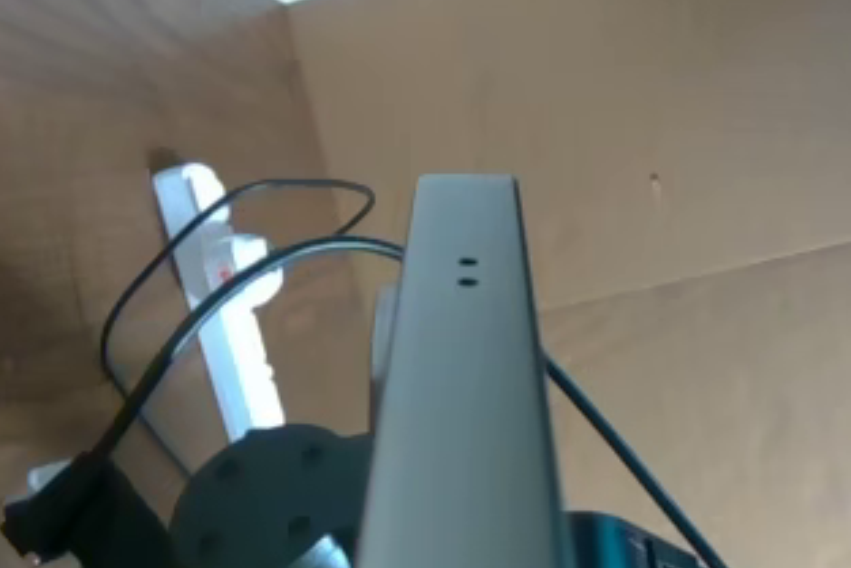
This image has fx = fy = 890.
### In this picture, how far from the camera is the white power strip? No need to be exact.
Approximately 25 inches

